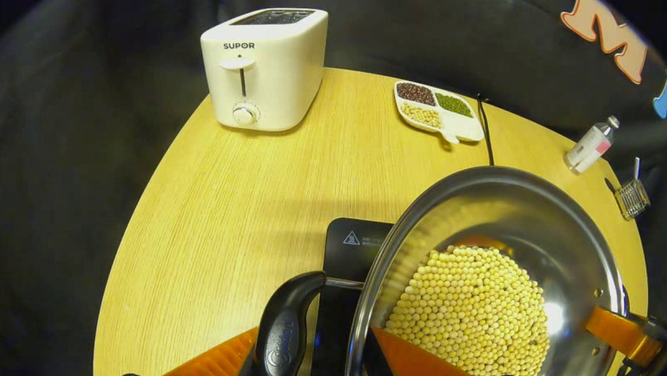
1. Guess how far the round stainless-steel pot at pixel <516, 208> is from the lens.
6.9 in
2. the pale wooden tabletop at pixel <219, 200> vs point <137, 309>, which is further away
The pale wooden tabletop at pixel <219, 200>
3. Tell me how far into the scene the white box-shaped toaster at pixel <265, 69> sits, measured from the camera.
9.6 in
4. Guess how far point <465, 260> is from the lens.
7.5 in
